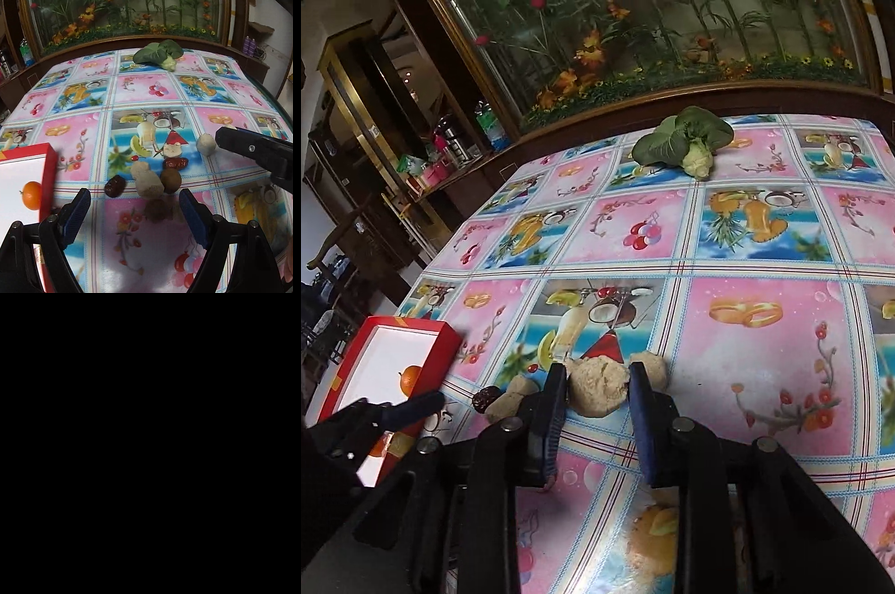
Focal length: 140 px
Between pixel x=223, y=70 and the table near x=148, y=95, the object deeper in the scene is pixel x=223, y=70.
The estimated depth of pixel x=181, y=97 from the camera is 256 millimetres.
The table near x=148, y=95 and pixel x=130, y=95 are 34 millimetres apart.
